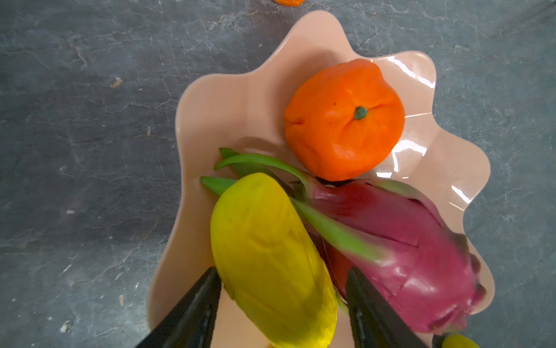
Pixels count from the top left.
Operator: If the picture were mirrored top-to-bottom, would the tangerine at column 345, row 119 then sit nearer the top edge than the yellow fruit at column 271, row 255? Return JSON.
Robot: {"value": "no"}
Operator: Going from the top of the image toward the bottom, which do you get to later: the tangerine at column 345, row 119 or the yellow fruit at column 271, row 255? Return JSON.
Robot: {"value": "the yellow fruit"}
